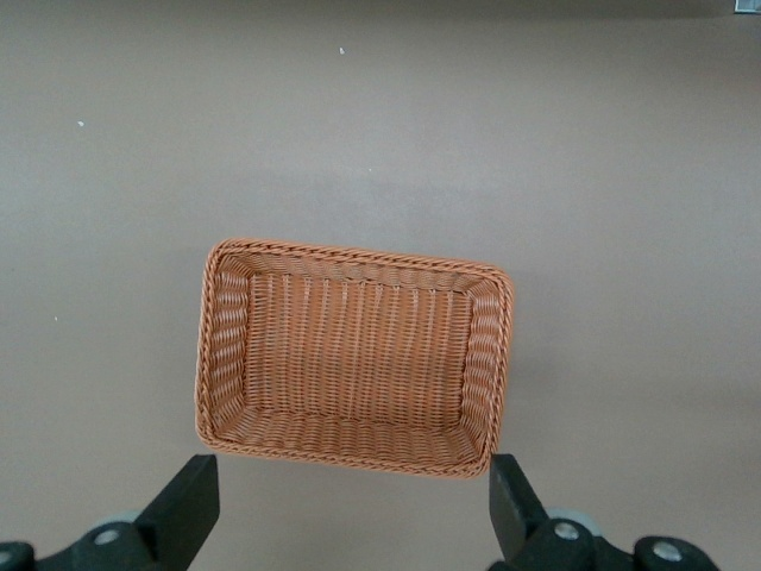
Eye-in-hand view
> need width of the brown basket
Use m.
~0.24 m
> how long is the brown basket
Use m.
~0.33 m
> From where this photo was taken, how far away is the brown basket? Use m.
~0.49 m
